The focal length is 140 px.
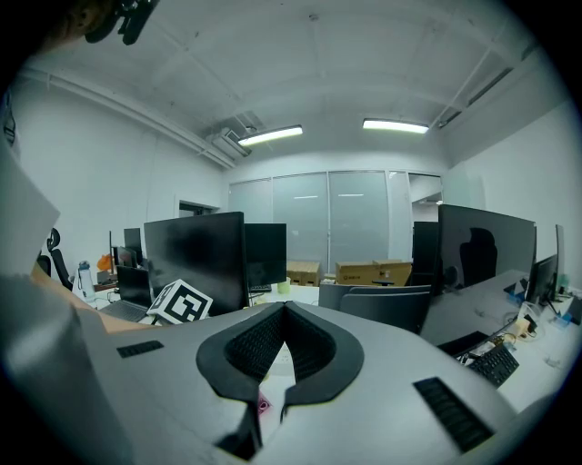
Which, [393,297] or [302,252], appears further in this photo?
[302,252]

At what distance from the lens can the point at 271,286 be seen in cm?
103.0

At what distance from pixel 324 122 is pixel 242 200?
8.570ft

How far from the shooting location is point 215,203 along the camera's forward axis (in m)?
3.106

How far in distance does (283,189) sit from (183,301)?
113.23 inches

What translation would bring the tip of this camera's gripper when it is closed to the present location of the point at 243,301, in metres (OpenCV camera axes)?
(-0.094, 0.097, 0.166)

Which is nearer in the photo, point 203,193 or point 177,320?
point 177,320

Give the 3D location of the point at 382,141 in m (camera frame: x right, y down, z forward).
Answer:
(1.957, -1.950, 2.252)

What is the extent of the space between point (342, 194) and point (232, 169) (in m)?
2.715

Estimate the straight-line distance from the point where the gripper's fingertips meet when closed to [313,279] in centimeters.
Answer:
219.2

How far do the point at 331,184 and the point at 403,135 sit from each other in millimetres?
2080

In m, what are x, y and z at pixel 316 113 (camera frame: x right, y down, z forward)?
(0.573, -2.519, 2.326)

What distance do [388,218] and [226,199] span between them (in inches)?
143.49

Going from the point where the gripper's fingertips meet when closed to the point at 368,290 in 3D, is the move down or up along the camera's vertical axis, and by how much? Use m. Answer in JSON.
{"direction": "down", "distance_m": 0.118}

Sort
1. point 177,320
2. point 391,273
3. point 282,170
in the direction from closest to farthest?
point 177,320 < point 391,273 < point 282,170

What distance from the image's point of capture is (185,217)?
0.320m

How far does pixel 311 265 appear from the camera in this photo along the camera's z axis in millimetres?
2489

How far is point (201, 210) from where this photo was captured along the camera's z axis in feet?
9.812

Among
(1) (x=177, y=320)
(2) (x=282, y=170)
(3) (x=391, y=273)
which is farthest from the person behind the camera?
(2) (x=282, y=170)

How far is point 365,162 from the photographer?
239.0 centimetres

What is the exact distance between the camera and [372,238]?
2.416 metres

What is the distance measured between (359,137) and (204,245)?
337.2 centimetres

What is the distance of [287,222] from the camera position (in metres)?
2.839

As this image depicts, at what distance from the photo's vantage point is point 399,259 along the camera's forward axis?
227.9 cm

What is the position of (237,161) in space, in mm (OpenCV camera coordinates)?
(-1313, -1829, 3123)

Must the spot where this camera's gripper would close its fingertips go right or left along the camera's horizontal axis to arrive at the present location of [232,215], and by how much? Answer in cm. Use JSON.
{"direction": "left", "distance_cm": 10.8}
